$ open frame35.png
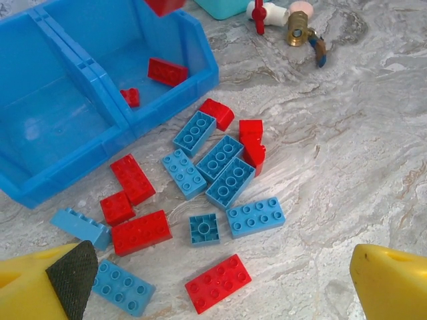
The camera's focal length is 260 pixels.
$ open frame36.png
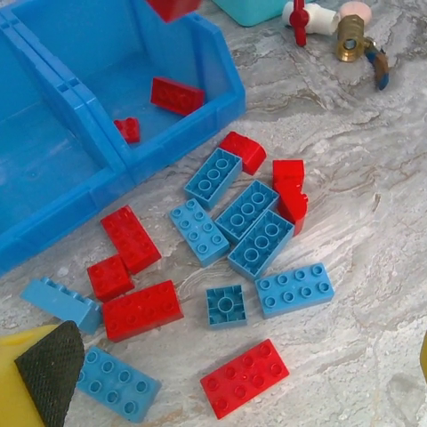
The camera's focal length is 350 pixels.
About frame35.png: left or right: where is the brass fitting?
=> right
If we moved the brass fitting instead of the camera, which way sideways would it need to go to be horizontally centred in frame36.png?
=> left
